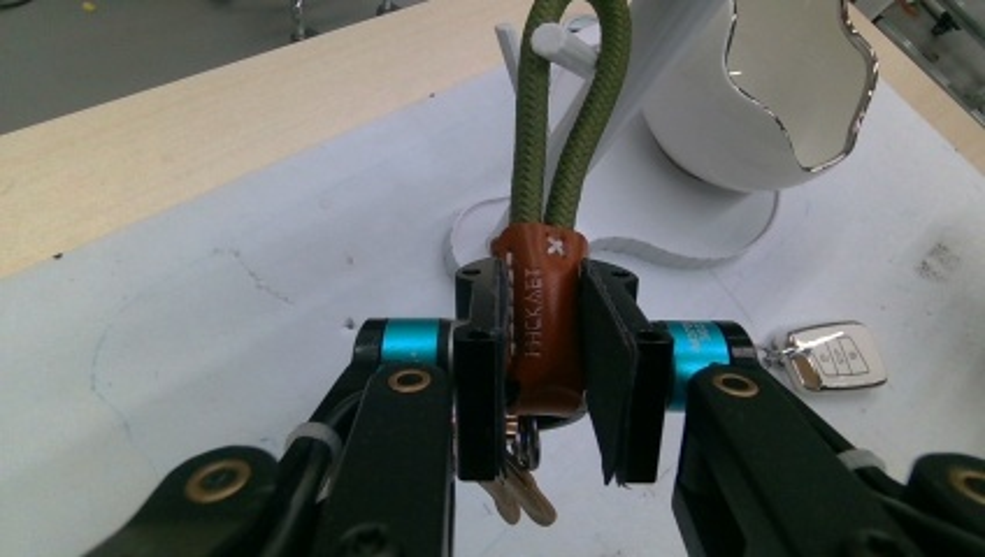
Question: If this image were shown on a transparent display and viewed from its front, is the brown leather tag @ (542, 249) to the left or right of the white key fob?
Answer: left

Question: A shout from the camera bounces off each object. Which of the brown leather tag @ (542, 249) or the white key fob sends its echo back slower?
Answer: the white key fob

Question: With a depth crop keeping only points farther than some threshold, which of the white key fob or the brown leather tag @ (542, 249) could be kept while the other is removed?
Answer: the white key fob

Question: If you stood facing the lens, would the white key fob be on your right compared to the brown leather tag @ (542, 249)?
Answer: no

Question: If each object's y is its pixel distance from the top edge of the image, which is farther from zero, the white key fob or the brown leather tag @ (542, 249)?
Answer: the white key fob

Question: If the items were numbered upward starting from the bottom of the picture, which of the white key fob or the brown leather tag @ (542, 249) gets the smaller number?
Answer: the white key fob

